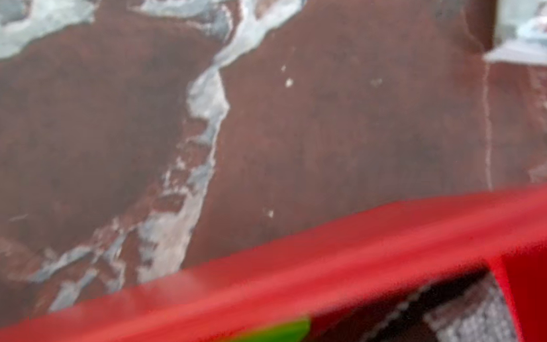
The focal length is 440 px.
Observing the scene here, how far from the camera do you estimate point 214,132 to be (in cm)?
10.8

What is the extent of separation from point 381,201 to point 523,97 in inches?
1.59

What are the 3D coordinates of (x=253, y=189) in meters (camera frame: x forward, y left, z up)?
(0.109, 0.005, -0.005)

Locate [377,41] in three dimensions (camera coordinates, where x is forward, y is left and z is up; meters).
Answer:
(0.118, -0.023, 0.027)

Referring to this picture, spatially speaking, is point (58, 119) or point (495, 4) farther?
point (495, 4)

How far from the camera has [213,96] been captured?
10.9 centimetres

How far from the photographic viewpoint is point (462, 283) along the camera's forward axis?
9.5cm

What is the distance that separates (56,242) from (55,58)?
0.134 feet

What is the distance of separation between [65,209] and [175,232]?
2.7 cm

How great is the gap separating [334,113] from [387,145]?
0.015 metres

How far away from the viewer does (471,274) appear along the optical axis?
0.096m

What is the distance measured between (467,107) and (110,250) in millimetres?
91

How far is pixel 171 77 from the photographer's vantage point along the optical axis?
0.108m

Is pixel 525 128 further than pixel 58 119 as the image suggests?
Yes

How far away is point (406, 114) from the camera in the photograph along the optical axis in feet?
0.386

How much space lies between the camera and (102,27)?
106mm

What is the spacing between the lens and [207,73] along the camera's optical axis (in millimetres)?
110

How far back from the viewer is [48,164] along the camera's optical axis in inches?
3.93

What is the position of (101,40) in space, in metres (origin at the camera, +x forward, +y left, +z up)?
(0.105, 0.041, 0.029)
